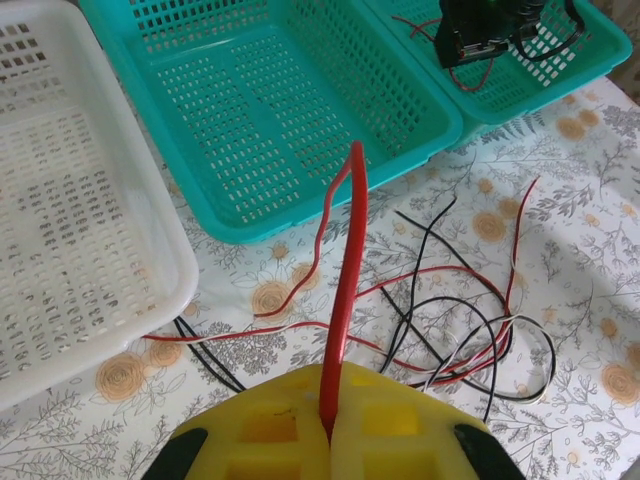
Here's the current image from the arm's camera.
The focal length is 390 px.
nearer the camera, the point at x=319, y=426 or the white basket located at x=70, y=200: point at x=319, y=426
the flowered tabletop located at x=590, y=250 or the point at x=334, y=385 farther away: flowered tabletop located at x=590, y=250
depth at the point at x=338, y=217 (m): 0.43
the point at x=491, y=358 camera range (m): 0.38
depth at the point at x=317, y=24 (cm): 48
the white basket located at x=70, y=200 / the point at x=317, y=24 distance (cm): 35
